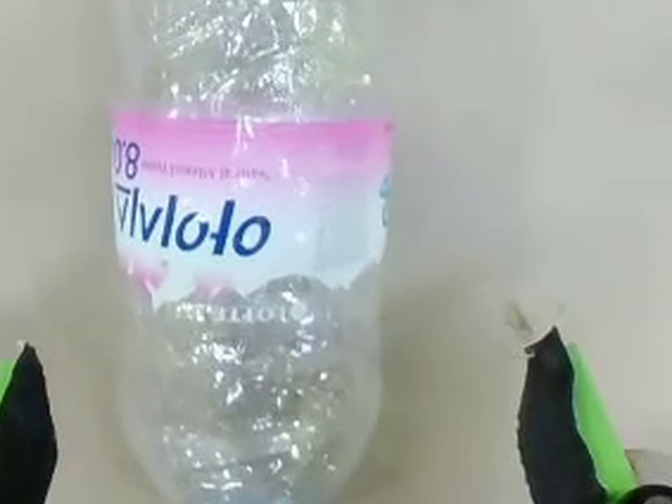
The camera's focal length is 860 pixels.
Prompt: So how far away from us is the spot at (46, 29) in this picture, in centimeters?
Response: ~18.7 centimeters

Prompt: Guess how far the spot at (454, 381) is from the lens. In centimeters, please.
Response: ~20.4 centimeters

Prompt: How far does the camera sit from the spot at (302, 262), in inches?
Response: ~5.8 inches

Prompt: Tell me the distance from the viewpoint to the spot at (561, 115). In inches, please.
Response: ~7.7 inches

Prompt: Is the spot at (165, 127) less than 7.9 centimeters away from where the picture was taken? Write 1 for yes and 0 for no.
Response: 0

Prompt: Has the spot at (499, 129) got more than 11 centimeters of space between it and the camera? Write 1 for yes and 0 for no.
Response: 1

